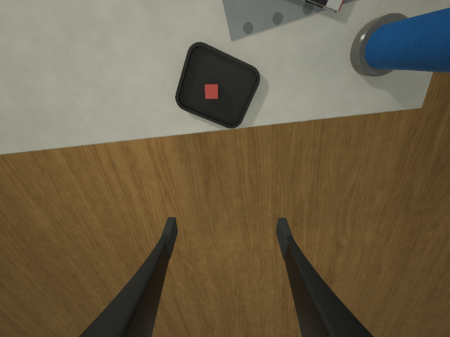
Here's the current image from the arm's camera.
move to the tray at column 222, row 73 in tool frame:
0.008 meters to the left, 0.079 meters up, 0.294 meters forward.
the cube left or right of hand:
Left.
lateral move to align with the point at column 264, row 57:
0.066 meters to the right.
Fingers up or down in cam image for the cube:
Up.
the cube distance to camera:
0.353 meters.
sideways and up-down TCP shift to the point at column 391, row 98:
0.317 meters to the right, 0.034 meters up.
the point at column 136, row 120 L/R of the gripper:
Left.
